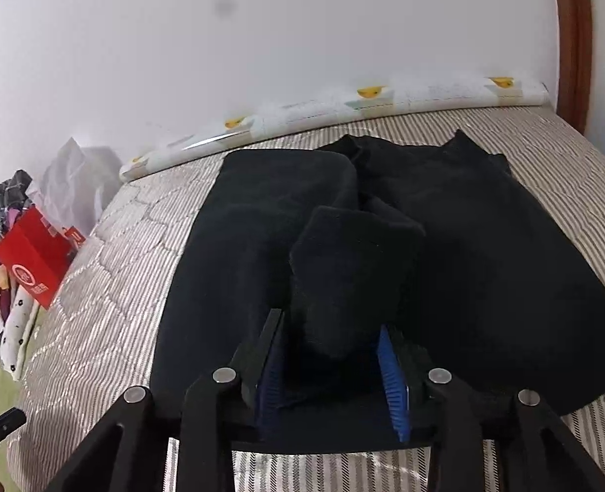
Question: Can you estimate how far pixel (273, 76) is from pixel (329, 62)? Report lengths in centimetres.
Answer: 10 centimetres

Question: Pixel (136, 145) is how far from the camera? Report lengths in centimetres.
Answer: 59 centimetres

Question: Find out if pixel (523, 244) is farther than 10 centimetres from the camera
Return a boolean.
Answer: true

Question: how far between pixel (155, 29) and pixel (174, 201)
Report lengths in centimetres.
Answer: 34 centimetres

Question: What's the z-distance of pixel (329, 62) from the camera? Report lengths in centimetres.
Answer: 46 centimetres

